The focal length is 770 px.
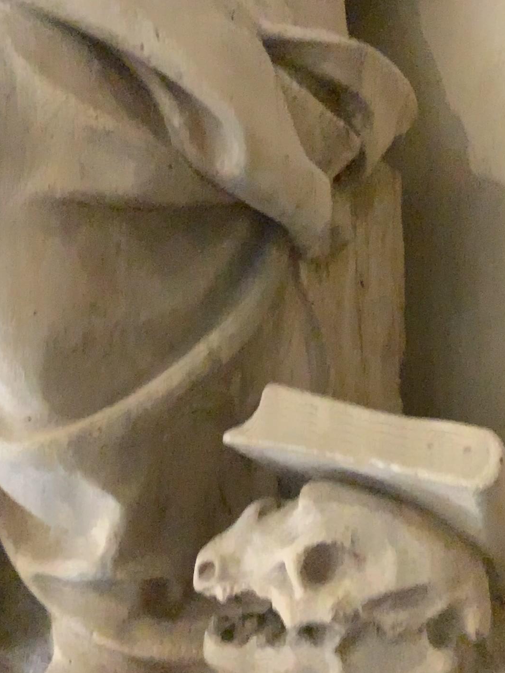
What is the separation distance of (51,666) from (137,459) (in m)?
0.37

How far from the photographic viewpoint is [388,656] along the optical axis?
996 millimetres

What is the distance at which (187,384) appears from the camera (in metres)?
1.18

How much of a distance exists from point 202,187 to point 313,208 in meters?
0.19

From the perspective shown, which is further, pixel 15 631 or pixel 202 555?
pixel 15 631

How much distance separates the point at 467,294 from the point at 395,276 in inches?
9.6

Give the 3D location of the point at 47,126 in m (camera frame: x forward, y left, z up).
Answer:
(1.06, 0.28, 0.29)

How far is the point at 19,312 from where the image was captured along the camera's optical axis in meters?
1.07

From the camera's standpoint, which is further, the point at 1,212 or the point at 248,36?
the point at 248,36

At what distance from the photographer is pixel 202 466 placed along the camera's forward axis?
1303 mm

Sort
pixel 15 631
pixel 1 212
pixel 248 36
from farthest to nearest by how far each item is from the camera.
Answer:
pixel 15 631, pixel 248 36, pixel 1 212

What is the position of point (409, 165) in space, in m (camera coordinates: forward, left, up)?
(1.99, -0.41, 0.45)

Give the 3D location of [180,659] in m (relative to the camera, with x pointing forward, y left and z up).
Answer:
(1.20, 0.11, -0.50)

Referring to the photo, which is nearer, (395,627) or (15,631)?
(395,627)

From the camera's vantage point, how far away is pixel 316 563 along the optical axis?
101cm

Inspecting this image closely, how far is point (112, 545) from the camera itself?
3.83 feet

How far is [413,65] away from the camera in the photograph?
1992mm

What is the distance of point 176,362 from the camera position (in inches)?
46.7

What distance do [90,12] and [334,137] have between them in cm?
49

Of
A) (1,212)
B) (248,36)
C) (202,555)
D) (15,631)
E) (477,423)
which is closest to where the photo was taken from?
(1,212)

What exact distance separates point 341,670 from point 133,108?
0.84m

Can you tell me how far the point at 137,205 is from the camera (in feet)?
3.87

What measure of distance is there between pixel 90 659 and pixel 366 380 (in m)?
0.71
